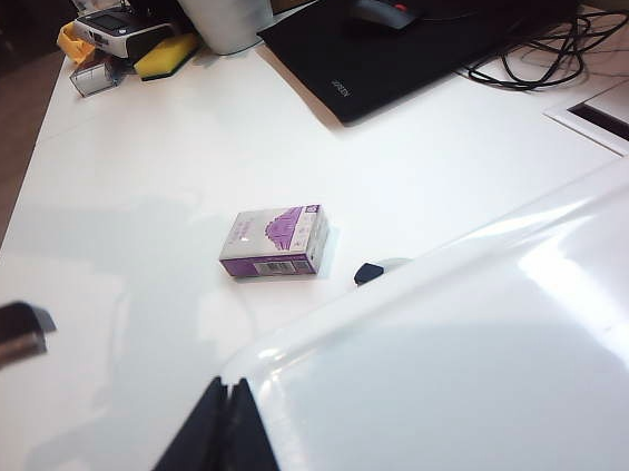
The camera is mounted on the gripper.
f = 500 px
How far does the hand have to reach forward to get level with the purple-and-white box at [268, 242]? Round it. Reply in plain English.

The approach depth from the fingertips to the purple-and-white box at [268, 242] is about 10 inches.

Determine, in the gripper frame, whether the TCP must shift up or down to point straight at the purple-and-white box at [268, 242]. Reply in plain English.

In the gripper frame, pointing straight at the purple-and-white box at [268, 242] requires the gripper to move down.

